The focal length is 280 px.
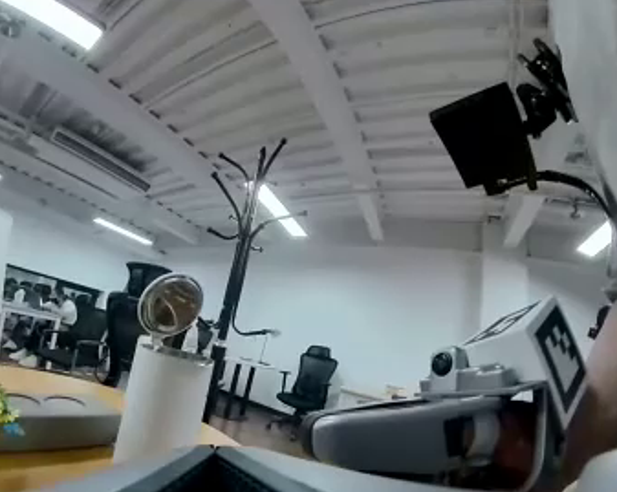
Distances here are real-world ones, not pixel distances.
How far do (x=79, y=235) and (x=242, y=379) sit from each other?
3747 mm

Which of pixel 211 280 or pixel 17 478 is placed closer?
pixel 17 478

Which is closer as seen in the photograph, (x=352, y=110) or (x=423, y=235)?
(x=352, y=110)

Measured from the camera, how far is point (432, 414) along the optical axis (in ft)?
0.410

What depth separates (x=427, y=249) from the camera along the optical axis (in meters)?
3.815

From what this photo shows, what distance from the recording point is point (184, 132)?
272.2 centimetres

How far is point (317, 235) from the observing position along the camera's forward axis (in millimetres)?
4258

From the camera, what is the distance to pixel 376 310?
3.647m

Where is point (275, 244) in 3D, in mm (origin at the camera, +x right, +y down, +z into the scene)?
(-496, -35, 4362)

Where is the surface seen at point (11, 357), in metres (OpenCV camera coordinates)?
(-3.492, 1.217, 1.861)

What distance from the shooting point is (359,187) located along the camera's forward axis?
300.1cm

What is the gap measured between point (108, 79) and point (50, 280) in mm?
3447

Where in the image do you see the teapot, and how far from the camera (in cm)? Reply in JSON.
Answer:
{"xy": [162, 403], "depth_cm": 31.6}

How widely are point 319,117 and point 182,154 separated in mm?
1426

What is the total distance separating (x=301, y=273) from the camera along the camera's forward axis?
407.2 centimetres

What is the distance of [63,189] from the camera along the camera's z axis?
355.3 centimetres

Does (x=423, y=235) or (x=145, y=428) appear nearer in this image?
(x=145, y=428)
